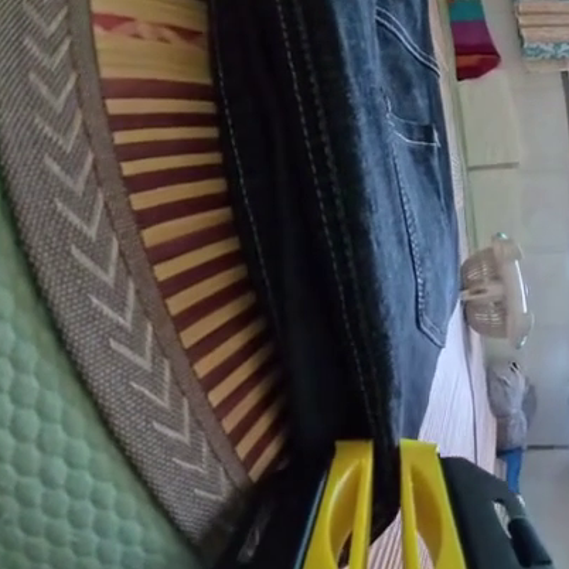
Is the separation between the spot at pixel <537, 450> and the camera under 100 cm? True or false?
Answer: False
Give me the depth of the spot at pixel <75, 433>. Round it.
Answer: 11 cm
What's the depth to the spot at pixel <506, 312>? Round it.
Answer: 116 cm
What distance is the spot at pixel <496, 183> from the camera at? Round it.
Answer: 219 cm
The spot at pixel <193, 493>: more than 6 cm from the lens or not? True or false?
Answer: True
